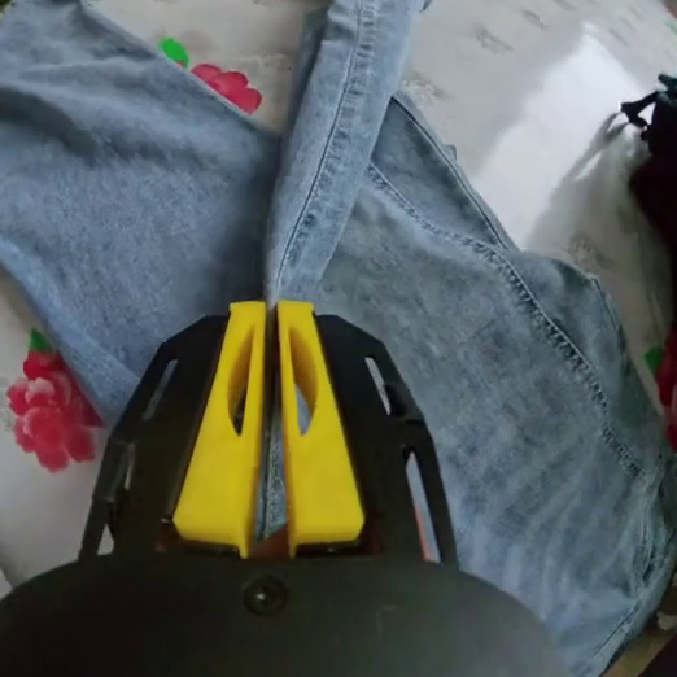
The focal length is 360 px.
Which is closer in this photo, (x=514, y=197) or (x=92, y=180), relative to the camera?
(x=92, y=180)

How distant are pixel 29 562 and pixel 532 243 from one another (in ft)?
1.402

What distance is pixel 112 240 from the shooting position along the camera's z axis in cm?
20.6

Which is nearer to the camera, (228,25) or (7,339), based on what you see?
(7,339)

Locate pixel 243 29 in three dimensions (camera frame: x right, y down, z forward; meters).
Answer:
(-0.072, -0.292, 0.261)

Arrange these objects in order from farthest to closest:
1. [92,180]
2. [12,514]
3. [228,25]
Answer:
1. [228,25]
2. [92,180]
3. [12,514]

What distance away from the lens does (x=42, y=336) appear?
189 millimetres

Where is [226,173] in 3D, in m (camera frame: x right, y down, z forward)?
(-0.074, -0.115, 0.228)

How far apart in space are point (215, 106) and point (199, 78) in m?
0.035

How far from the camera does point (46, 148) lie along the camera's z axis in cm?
20.8

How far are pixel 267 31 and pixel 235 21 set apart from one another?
1.54 inches

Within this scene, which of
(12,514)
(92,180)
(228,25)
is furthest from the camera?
(228,25)

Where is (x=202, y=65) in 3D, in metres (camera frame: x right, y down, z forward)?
(-0.105, -0.237, 0.246)

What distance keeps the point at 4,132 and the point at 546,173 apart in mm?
490

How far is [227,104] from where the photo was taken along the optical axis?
0.757 feet

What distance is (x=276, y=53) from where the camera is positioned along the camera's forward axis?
259mm

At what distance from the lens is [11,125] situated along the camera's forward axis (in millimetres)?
205

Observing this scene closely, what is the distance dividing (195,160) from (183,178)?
1.6 cm

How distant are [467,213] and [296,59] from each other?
0.189 metres

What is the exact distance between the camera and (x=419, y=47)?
28.5cm

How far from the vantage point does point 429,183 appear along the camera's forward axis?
0.256 metres

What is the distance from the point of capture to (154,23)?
251 millimetres
